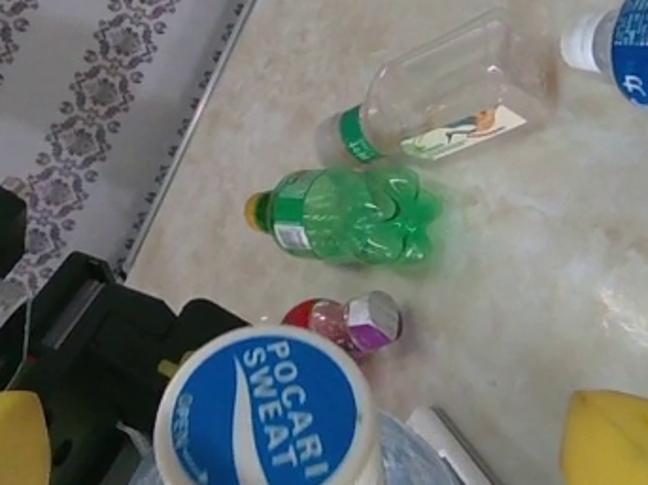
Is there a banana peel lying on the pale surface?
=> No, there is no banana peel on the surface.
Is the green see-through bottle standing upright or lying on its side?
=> Lying on its side
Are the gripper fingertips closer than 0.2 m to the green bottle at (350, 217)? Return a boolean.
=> False
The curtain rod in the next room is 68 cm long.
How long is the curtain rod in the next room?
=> The curtain rod is 68 cm long.
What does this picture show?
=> Several plastic bottles are on a pale marbled surface, with a blue-and-white Pocari Sweat cap close to the camera and yellow gripper tips at the edges.
